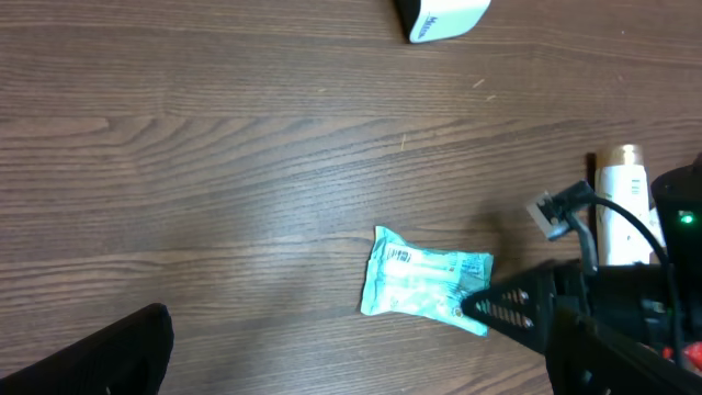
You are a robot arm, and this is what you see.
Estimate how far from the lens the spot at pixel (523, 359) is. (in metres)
Maybe 0.395m.
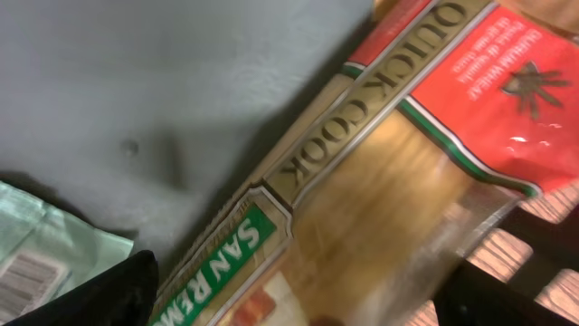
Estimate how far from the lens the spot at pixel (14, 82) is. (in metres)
Maybe 0.102m.
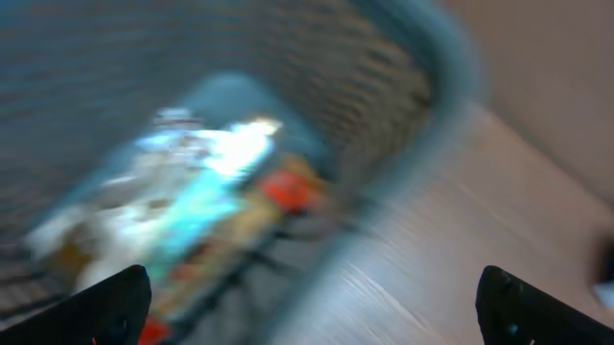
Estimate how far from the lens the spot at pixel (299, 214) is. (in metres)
Maybe 0.399m.
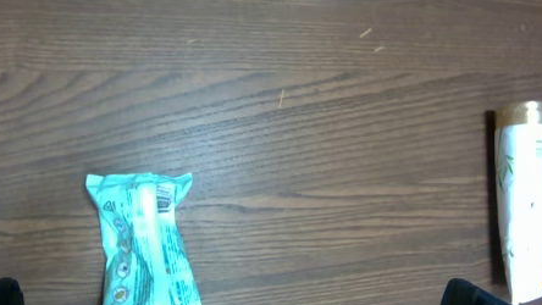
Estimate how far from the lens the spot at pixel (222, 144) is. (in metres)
Maybe 0.366m.
